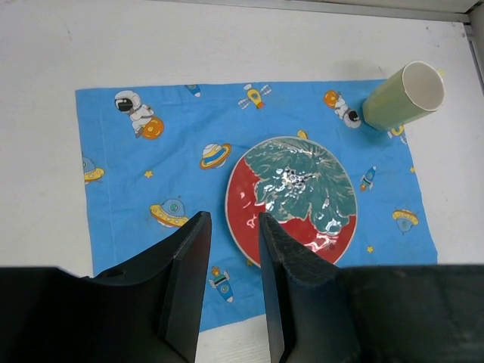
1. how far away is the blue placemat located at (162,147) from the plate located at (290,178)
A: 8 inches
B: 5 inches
A
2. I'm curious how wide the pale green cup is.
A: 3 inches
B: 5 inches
A
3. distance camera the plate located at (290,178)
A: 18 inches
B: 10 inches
A
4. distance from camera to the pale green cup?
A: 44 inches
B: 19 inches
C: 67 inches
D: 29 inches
B
